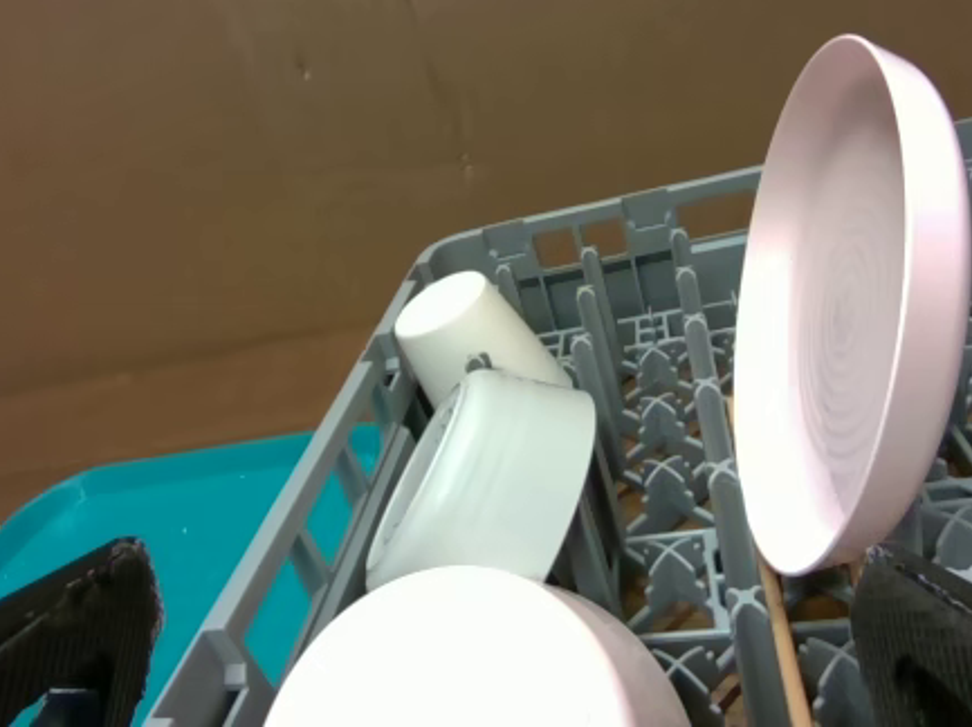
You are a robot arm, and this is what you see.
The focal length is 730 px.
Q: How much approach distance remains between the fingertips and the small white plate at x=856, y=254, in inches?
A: 7.0 in
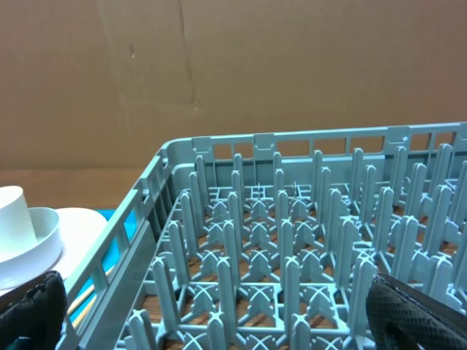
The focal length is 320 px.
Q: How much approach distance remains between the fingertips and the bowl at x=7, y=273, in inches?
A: 7.5 in
